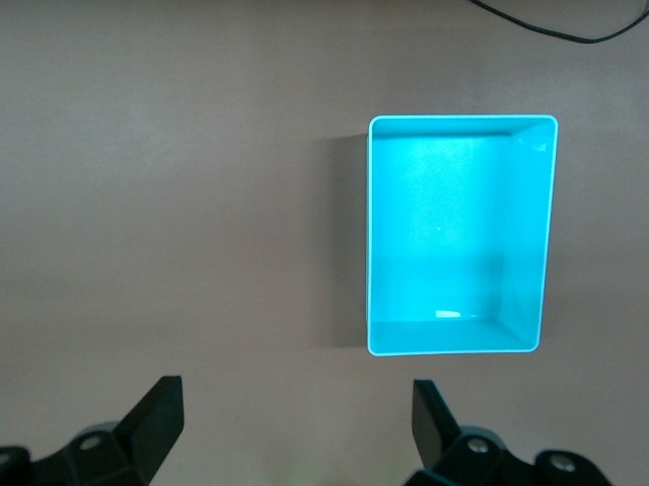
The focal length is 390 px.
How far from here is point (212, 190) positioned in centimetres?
59.8

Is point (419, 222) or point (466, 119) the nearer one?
point (466, 119)

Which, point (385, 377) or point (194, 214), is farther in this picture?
point (385, 377)

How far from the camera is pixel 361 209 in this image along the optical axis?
1.991 ft

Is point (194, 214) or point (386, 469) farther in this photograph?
point (386, 469)

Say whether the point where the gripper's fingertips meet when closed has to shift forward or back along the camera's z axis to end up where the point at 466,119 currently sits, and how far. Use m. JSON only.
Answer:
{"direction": "forward", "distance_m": 0.332}

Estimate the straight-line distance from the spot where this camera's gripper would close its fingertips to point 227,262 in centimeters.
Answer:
47.8

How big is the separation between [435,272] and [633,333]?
1.167ft

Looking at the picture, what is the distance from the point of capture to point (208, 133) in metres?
0.583

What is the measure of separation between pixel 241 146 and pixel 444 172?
0.309 metres

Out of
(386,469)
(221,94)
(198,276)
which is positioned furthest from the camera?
(386,469)

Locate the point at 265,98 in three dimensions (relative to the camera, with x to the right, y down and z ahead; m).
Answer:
(-0.091, -0.215, 0.576)

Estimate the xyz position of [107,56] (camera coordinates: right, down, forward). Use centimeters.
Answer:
(-31.7, -27.3, 56.3)

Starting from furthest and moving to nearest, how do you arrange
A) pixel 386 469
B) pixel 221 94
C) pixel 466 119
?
pixel 386 469 → pixel 221 94 → pixel 466 119

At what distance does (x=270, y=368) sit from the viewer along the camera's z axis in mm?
649

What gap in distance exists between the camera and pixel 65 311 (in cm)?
62.7

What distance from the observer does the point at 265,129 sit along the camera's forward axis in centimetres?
58.4

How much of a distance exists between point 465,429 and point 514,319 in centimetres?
20.3

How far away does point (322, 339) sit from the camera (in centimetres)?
64.2

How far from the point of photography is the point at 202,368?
2.124ft

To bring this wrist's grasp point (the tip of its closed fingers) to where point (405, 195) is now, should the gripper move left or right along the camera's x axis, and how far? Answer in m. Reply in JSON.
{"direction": "right", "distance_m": 0.130}

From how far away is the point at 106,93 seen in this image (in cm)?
57.1

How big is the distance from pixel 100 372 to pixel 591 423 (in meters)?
0.842

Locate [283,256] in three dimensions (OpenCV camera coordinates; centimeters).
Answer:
(-6.8, 1.9, 61.8)

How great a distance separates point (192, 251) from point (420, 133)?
393 mm

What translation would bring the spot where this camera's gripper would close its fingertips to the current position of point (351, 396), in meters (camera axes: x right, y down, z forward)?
(0.052, 0.197, 0.497)

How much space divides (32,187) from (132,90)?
0.216m
